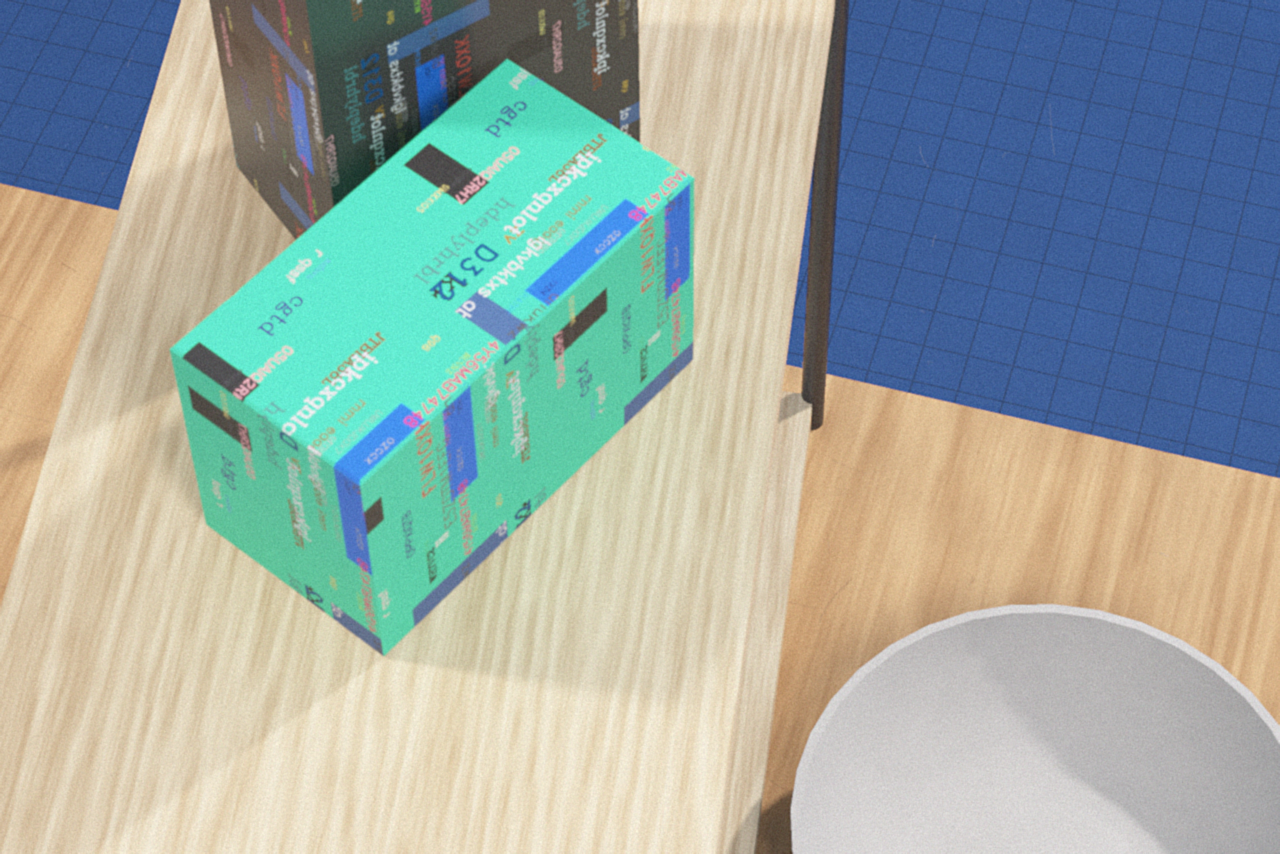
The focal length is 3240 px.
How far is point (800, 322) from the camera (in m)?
2.189
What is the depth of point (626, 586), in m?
0.823
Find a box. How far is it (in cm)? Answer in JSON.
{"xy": [440, 352], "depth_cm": 77.2}
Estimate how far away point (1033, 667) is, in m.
1.042
